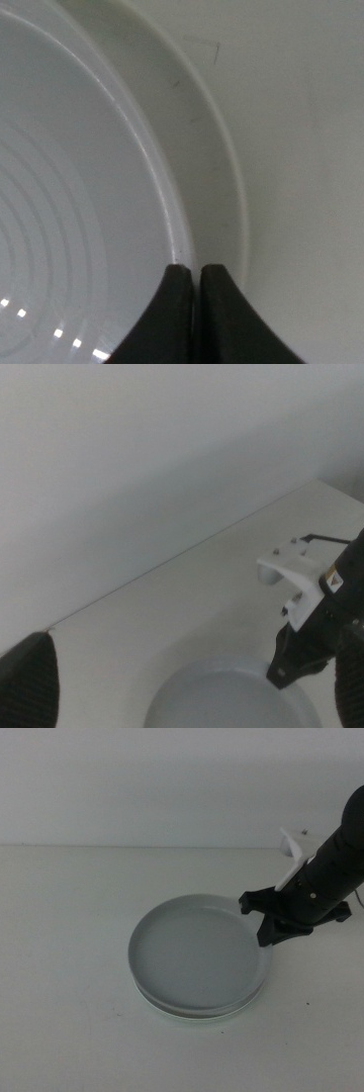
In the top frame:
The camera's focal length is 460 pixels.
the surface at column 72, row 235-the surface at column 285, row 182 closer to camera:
surface at column 72, row 235
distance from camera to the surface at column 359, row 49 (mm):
164
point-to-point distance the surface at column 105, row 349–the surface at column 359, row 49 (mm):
136
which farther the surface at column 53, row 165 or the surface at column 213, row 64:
surface at column 213, row 64
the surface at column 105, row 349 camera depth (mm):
153
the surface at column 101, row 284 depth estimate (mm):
151
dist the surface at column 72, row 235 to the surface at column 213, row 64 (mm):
86
